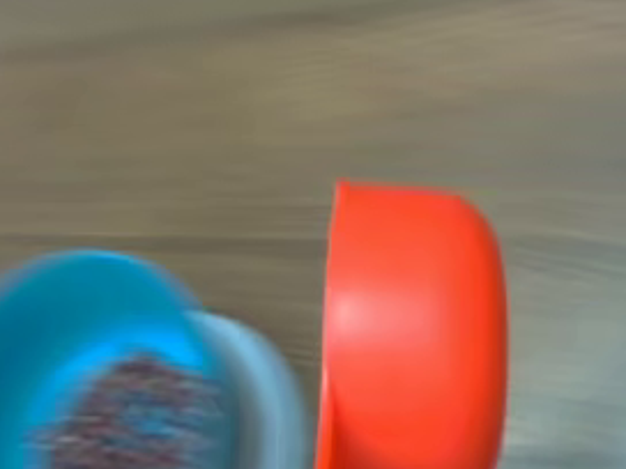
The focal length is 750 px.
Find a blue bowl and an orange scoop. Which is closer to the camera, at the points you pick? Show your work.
Blue bowl: at (86, 306), depth ≈ 35.9 cm
Orange scoop: at (413, 380), depth ≈ 10.9 cm
Comparison: 10.9 < 35.9
Closer: orange scoop
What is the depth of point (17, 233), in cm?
51.9
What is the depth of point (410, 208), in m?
0.120
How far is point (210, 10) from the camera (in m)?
0.505
